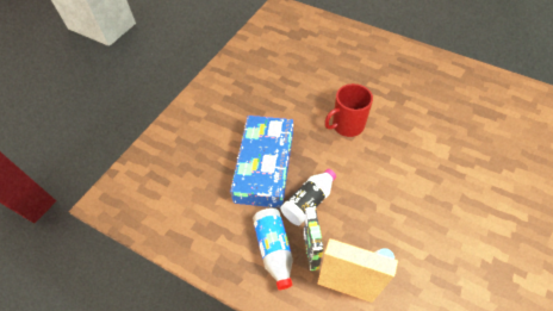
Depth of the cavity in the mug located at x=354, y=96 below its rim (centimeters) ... 9
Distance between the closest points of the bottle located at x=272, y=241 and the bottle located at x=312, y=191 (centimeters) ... 1
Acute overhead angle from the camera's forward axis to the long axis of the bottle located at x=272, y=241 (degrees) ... 12
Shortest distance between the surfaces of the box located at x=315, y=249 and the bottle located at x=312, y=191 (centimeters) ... 1
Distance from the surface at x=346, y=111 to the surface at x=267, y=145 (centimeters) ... 20
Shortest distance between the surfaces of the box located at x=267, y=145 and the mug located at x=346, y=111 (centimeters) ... 8
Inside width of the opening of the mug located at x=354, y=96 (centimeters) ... 8
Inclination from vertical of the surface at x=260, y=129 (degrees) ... 90
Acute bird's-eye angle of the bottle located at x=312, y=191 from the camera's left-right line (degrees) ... 48
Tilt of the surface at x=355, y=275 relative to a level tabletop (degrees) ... 90
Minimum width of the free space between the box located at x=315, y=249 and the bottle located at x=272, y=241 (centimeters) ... 3
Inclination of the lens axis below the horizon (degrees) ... 54
